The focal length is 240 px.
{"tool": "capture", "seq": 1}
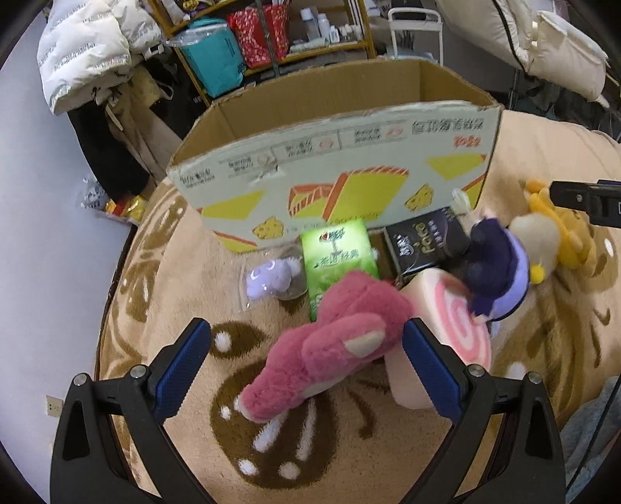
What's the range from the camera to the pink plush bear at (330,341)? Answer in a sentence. Relative to the camera, the pink plush bear at (330,341) sits at a depth of 3.9 in.
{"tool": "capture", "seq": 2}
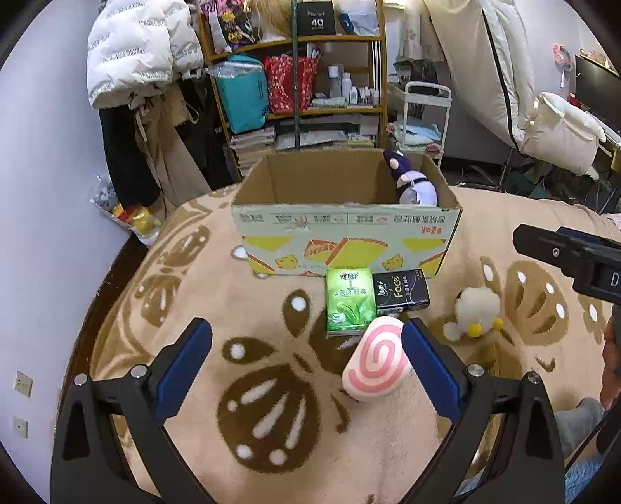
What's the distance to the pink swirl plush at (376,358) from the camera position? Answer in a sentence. From the viewpoint of this photo, the pink swirl plush at (376,358) is 7.3 in away.
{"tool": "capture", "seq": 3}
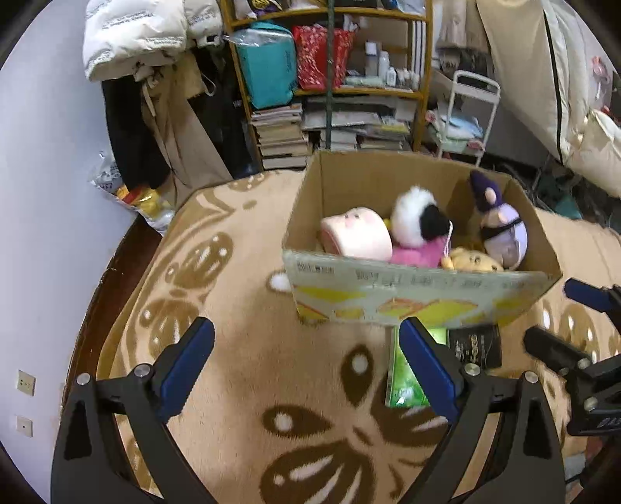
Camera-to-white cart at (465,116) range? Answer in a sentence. The depth of the white cart at (465,116) is 26.8 in.
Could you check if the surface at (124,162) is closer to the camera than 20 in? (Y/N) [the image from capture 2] N
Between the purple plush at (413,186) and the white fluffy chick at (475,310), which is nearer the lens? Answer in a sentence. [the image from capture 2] Between the white fluffy chick at (475,310) and the purple plush at (413,186), the lens is nearest to the white fluffy chick.
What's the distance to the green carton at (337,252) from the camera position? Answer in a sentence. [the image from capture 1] Relative to the camera, the green carton at (337,252) sits at a depth of 7.0 in.
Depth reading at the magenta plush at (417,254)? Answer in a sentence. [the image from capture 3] The depth of the magenta plush at (417,254) is 8.7 in.
